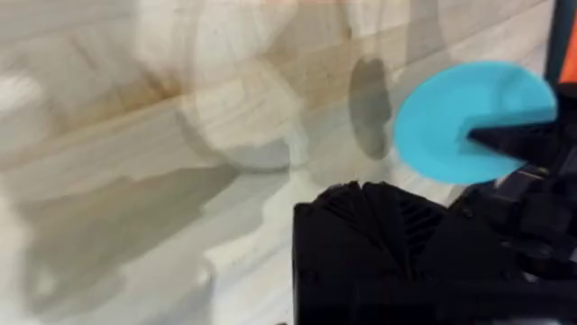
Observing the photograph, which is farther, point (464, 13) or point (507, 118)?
point (464, 13)

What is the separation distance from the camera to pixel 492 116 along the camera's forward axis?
21.4 cm

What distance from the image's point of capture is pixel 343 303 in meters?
0.110

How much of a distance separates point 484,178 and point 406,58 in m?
0.105

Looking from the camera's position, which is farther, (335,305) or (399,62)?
(399,62)

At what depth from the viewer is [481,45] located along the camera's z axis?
1.314 feet

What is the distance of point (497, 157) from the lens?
9.17 inches

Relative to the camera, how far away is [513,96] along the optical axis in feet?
0.676

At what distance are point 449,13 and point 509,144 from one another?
0.420ft

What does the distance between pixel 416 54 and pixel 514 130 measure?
0.086 m

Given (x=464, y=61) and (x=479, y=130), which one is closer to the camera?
(x=479, y=130)

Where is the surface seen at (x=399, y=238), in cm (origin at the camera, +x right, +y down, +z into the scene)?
(4.8, 3.1, 14.0)

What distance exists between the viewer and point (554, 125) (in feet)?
0.683

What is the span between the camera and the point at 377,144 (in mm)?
246

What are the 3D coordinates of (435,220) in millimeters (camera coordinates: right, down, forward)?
(69, 25, 151)

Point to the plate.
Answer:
(451, 118)

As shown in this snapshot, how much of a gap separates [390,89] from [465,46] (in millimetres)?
184

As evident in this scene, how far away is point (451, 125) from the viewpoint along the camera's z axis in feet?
0.709
